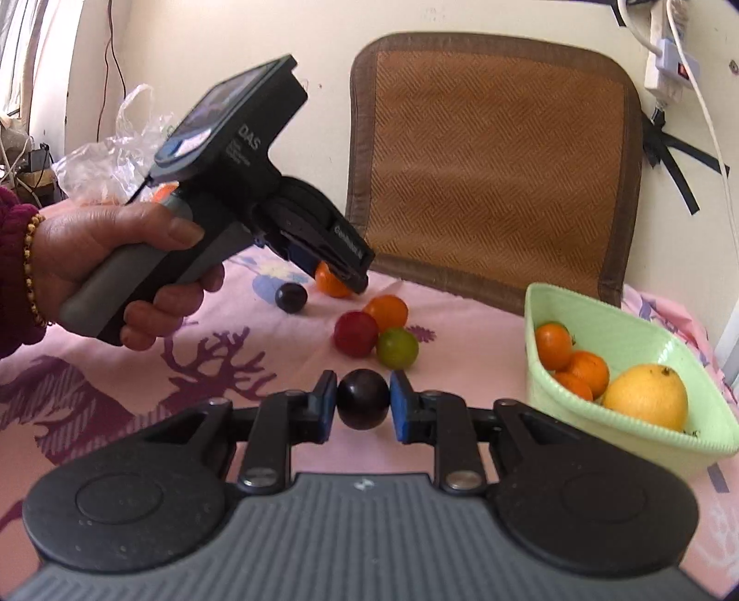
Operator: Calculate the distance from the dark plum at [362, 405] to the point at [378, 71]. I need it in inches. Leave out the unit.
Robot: 16.6
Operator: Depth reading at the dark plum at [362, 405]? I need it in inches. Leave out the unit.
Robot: 5.1
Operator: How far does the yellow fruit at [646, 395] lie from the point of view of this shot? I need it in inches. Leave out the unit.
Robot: 5.4
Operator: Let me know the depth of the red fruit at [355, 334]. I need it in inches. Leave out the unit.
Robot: 8.6
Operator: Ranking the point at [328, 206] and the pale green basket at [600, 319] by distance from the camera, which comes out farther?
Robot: pale green basket at [600, 319]
